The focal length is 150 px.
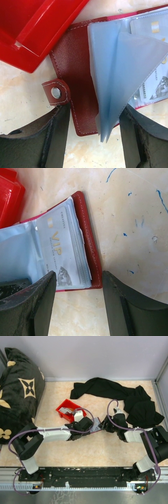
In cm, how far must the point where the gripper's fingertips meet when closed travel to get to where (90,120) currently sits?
2.1

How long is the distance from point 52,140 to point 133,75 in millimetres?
83

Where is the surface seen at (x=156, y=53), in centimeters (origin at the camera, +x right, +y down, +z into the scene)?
(6.3, -2.6, 12.8)

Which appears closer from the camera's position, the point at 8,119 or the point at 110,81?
the point at 110,81

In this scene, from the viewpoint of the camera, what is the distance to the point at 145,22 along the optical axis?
149 mm

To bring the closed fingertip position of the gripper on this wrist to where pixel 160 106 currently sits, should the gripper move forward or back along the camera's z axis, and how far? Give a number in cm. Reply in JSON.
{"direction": "forward", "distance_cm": 3.0}

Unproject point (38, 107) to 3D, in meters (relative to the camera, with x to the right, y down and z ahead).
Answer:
(-0.046, 0.024, 0.156)

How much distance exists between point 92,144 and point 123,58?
10.3 cm

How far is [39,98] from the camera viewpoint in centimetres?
15.5

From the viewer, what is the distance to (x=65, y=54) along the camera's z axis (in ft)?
0.481

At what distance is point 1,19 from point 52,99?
0.084 m

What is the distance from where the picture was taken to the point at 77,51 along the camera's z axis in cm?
14.7

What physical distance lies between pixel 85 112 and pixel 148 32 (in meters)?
0.106

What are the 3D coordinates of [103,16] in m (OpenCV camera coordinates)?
(0.019, -0.068, 0.152)

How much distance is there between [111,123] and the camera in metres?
0.132

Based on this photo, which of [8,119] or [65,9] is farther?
[8,119]

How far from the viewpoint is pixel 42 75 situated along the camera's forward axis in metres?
0.151

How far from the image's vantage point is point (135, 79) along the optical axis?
0.415ft

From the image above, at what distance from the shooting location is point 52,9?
0.339ft

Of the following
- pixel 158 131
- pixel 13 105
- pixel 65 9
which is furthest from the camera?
pixel 13 105

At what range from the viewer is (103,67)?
131mm

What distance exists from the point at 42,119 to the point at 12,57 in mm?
44

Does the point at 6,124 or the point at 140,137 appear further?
the point at 6,124

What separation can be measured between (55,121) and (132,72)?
7.6cm

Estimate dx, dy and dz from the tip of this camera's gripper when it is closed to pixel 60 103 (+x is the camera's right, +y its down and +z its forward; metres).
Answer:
(-0.030, -0.003, -0.017)

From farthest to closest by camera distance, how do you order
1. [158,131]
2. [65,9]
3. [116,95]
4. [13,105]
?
[13,105]
[116,95]
[65,9]
[158,131]

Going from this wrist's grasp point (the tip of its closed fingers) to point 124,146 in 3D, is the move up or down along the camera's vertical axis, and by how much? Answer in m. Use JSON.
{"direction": "down", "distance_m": 0.030}
